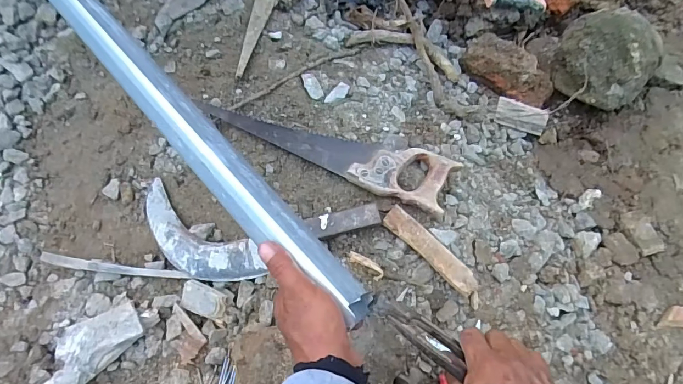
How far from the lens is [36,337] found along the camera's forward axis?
1.892ft

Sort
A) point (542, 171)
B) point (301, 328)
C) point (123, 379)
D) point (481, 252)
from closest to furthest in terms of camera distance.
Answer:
point (301, 328) < point (123, 379) < point (481, 252) < point (542, 171)

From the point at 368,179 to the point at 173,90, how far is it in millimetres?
295

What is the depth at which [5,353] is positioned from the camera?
1.871 ft

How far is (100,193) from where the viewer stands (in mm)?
658

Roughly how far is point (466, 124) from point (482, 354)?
522 mm

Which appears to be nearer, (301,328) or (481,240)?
(301,328)

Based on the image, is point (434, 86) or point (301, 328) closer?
point (301, 328)

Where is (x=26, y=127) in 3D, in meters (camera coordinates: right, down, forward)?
(-0.538, -0.110, 0.709)

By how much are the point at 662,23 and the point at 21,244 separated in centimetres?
138.1

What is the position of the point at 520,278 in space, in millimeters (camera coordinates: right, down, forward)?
(277, 135, 641)

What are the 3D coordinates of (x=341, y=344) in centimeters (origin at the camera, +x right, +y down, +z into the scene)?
(0.0, 12.2, 33.3)

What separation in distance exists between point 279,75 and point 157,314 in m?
0.417

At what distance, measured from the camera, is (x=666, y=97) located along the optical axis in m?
0.831

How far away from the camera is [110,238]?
635mm

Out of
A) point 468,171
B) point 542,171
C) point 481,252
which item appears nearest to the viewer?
point 481,252

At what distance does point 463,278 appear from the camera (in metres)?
0.591

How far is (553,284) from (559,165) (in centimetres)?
26.7

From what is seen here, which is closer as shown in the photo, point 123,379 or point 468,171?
point 123,379

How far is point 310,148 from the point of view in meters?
0.644

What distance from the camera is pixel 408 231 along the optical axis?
603mm

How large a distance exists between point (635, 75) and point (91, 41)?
0.838 m

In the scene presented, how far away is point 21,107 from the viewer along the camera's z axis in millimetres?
715
